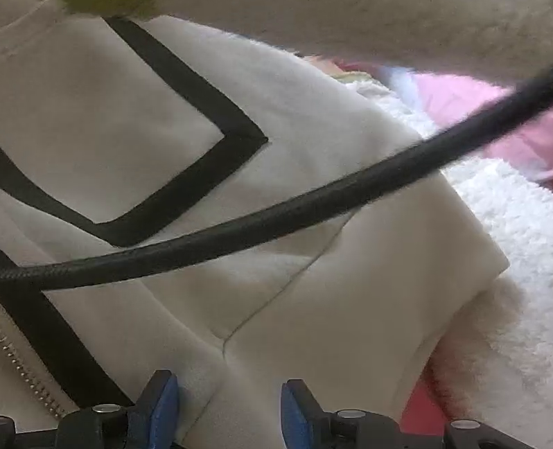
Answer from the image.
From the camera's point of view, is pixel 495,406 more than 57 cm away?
No

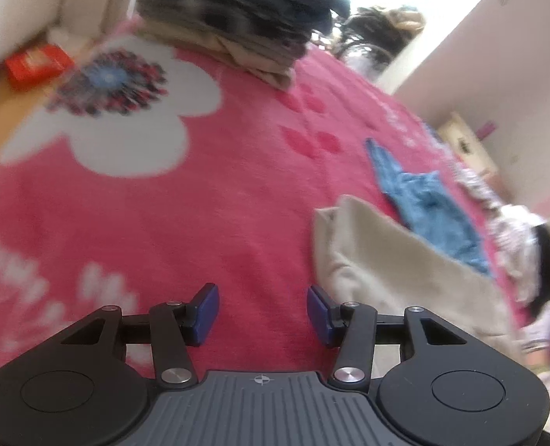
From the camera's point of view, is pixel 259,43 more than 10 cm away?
Yes

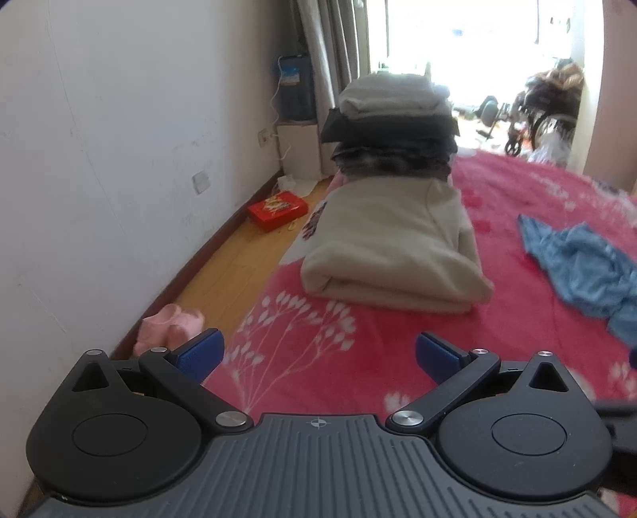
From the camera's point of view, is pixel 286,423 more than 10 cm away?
No

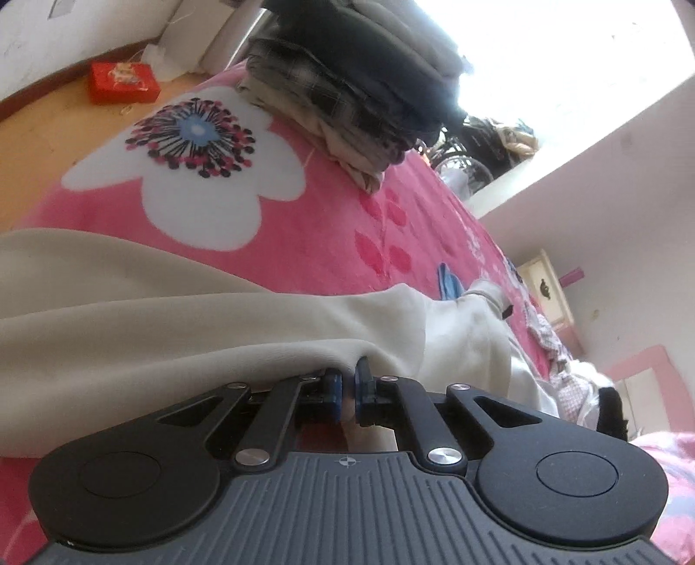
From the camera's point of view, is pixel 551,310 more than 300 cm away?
No

